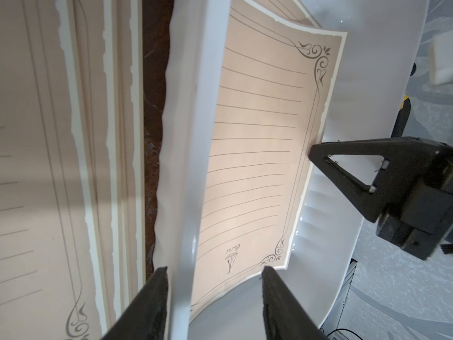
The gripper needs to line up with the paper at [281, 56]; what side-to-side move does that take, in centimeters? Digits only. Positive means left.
-6
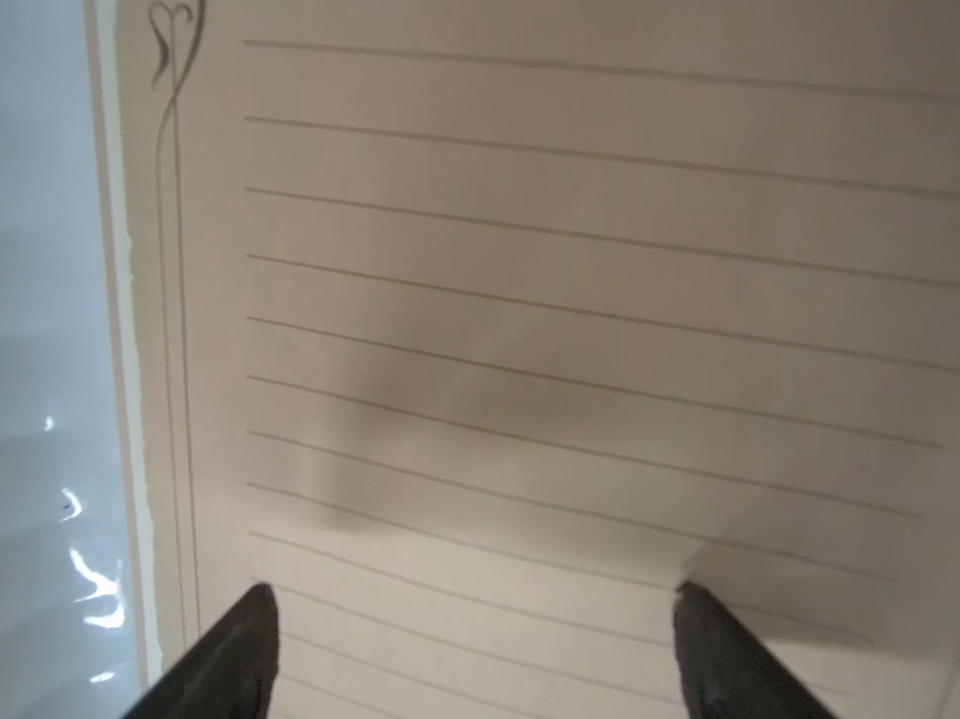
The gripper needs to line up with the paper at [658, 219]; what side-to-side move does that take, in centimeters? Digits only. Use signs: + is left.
-3
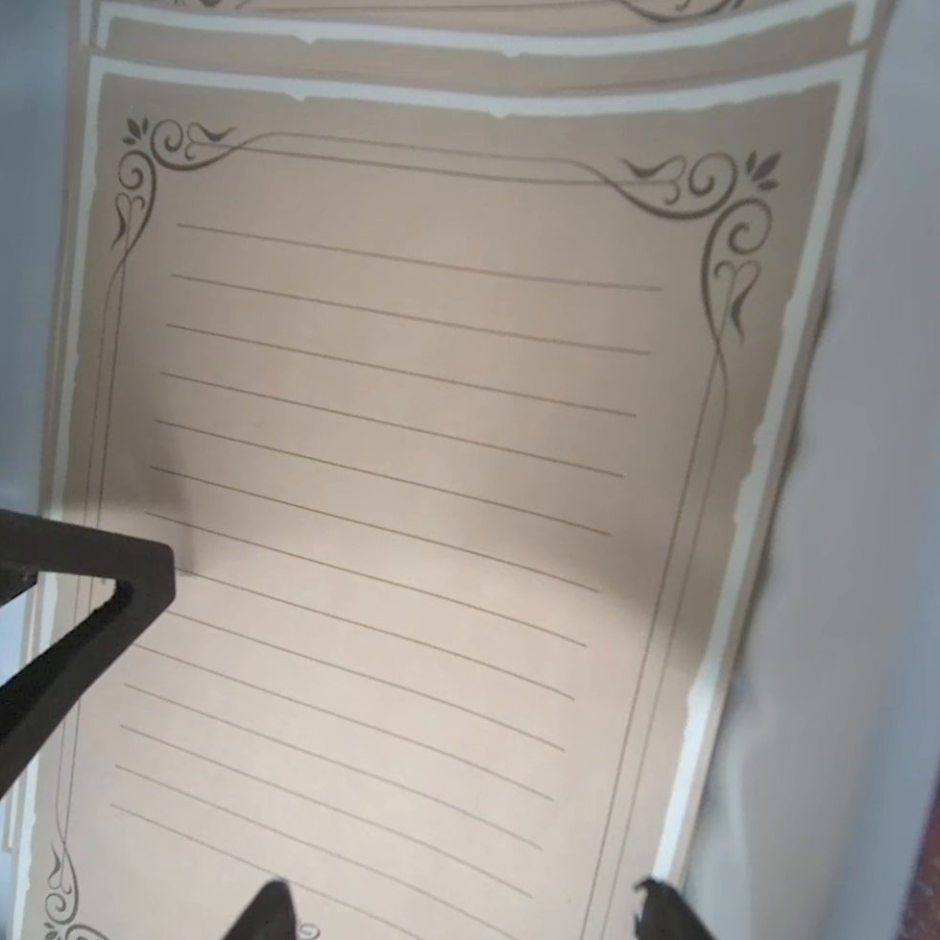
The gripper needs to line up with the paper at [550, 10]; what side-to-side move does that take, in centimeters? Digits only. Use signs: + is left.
-2
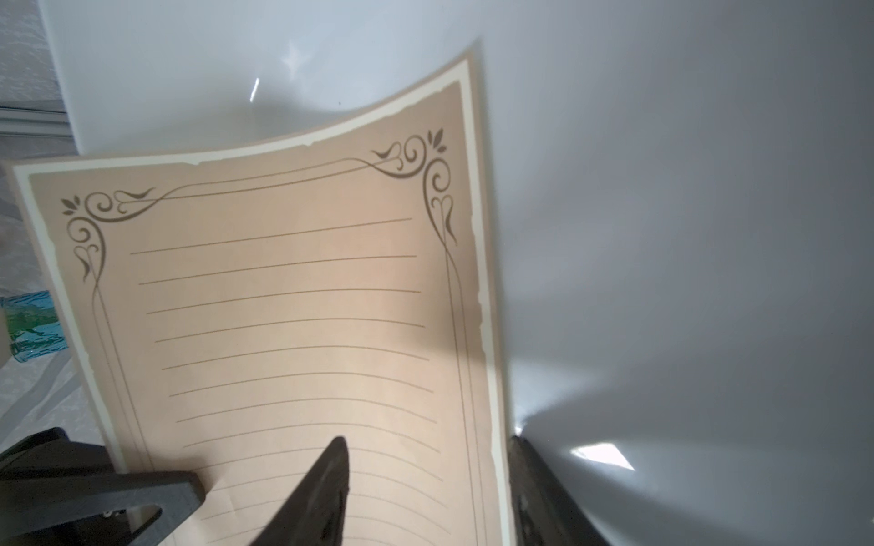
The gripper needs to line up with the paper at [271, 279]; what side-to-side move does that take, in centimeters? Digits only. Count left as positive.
7
